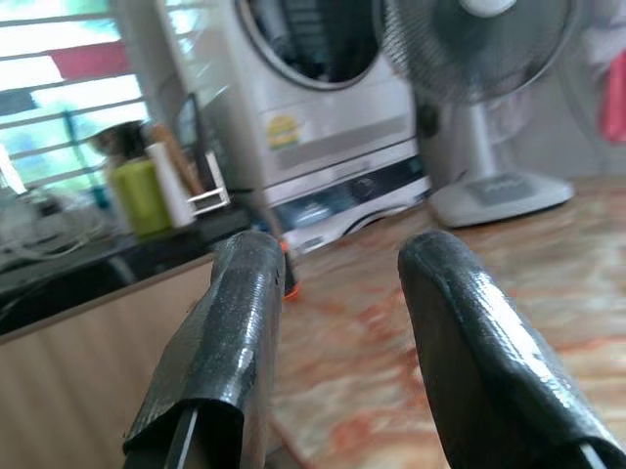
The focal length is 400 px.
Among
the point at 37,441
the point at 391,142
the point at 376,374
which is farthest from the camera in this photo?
the point at 391,142

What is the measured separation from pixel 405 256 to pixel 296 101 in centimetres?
100.6

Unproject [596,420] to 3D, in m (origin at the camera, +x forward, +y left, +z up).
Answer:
(0.054, -0.038, -0.025)

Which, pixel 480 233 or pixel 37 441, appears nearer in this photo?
pixel 480 233

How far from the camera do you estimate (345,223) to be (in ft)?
3.70

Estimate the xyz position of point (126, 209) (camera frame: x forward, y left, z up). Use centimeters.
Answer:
(111.6, 53.8, 7.2)

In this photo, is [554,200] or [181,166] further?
[181,166]

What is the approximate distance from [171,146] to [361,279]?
683 millimetres

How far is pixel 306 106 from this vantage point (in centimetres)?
105.2

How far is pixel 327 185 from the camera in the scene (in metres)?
1.14

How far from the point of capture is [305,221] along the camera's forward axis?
3.591ft

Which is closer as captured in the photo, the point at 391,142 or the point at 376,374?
the point at 376,374

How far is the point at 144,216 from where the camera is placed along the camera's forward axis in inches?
43.45

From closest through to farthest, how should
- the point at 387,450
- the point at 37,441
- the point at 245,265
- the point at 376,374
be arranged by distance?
the point at 245,265, the point at 387,450, the point at 376,374, the point at 37,441

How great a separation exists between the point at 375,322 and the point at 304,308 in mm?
139

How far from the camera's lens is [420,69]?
76.0cm

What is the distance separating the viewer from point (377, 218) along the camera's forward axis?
116.3 centimetres

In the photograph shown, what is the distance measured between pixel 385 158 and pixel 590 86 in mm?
534

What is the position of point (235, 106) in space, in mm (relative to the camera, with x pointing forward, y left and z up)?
(1044, 216, 342)

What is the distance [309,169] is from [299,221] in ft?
0.48

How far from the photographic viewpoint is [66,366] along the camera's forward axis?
3.145 feet

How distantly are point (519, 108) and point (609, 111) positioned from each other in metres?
0.22

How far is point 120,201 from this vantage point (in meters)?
1.12
